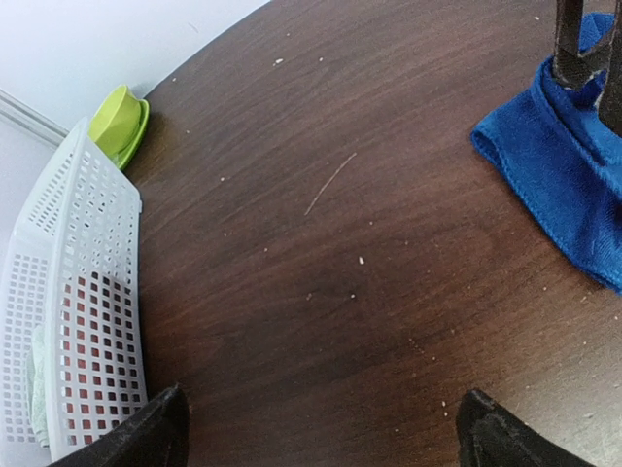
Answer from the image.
**The royal blue towel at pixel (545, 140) — how much sideways and how much up or down to line up, in centimeters? Round it.**
Slide 13 cm to the right and 8 cm up.

**Compute the distance from the fingertips to the lime-green bowl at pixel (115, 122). In centimeters, please. Round it.**
It's 42 cm.

**Robot, is the white perforated basket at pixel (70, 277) under 40 cm from your finger tips?**
yes

**Is the royal blue towel beyond where the jaws end up after a 20 cm advance along their pointing direction?**
no

